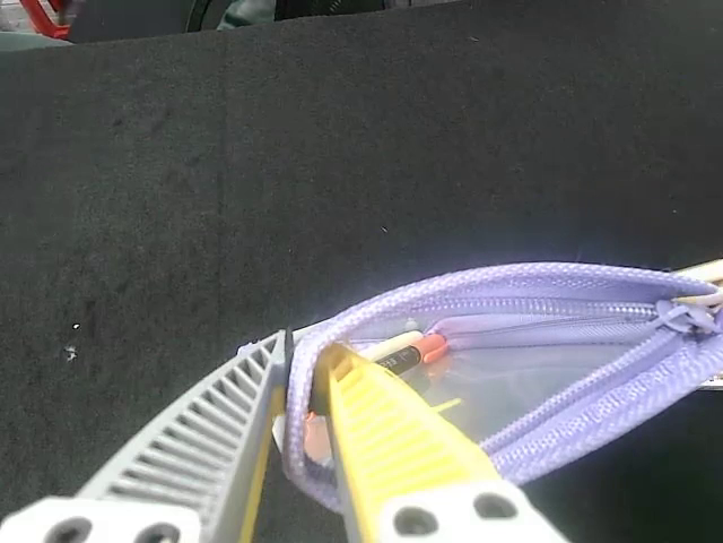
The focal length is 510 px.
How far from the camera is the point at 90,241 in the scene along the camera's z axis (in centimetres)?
32.9

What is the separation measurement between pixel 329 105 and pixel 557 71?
151 millimetres

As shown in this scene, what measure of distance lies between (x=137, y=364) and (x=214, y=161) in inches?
5.37

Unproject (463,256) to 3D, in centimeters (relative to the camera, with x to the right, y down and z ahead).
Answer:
(6.9, -0.5, 30.9)

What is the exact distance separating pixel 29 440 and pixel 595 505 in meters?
0.311

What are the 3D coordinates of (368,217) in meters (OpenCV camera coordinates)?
(0.012, -0.029, 0.320)

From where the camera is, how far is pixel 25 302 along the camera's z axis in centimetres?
31.9

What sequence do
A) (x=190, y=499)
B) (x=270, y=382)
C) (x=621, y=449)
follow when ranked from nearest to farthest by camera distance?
(x=190, y=499) → (x=270, y=382) → (x=621, y=449)

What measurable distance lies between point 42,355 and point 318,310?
167 millimetres

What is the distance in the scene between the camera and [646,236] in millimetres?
301

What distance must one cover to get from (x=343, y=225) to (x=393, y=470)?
0.237 metres

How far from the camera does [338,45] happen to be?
357 millimetres

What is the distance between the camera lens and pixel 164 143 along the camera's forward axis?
0.346m

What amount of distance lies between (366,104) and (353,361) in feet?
0.837

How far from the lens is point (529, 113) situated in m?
0.331

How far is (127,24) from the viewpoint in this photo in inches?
19.74

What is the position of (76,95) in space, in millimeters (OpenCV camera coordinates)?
(-193, -119, 364)

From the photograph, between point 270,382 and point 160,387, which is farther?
point 160,387

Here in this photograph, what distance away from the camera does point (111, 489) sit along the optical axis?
3.20 inches

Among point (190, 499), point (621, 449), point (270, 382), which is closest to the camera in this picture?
point (190, 499)

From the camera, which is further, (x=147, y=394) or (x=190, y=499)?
(x=147, y=394)

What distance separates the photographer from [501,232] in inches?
12.25

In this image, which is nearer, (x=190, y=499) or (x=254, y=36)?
(x=190, y=499)
